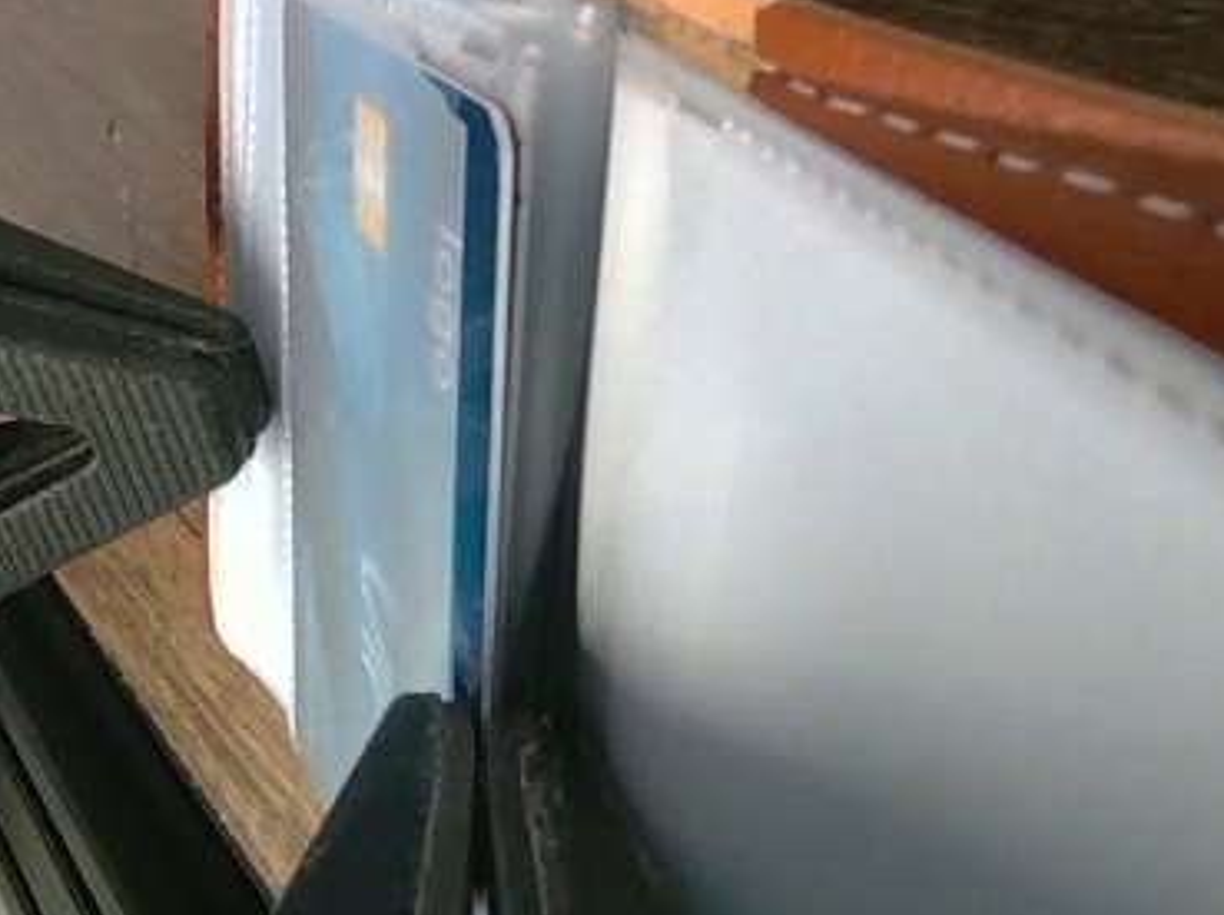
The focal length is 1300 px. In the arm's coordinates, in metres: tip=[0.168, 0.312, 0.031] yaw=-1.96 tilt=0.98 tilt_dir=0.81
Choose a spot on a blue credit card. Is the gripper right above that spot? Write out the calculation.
Blue credit card: pixel (396, 164)
Spot straight below the gripper: (684, 702)
Gap right in the picture ≈ -0.013 m
Gap up in the picture ≈ 0.044 m
Picture right, in the arm's axes = (cos(yaw), sin(yaw)) = (cos(-1.96), sin(-1.96)) = (-0.379, -0.925)
Picture up, in the arm's axes = (-sin(yaw), cos(yaw)) = (0.925, -0.379)
Move = gap right × picture right + gap up × picture up = -0.013 × (-0.379, -0.925) + 0.044 × (0.925, -0.379) = (0.046, -0.005) m
Target = tip + move = (0.168, 0.312) + (0.046, -0.005) = (0.214, 0.307) m
Length of the move = √(0.046² + (-0.005)²) = 0.046 m
Lined up (within 0.02 m)? 0.046 ≥ 0.02, so no
